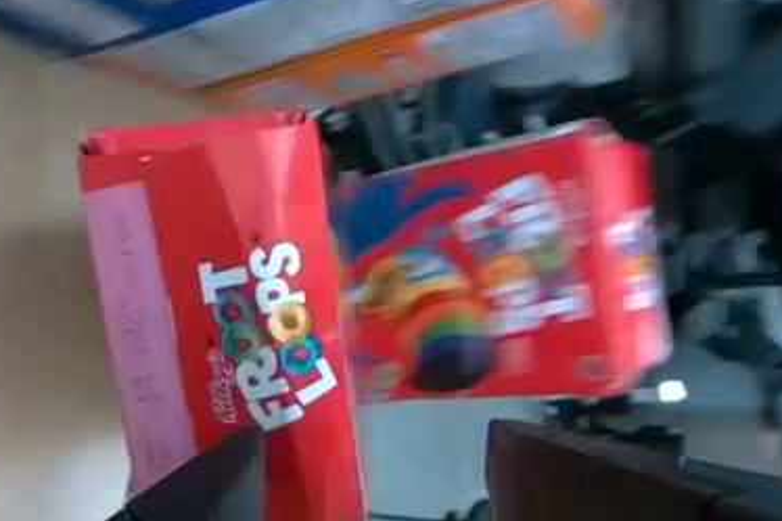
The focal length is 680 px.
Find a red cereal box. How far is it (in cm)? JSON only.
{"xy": [498, 239], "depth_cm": 19.2}
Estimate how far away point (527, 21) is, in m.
0.172
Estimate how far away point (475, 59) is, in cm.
19.7
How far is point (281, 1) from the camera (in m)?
0.153
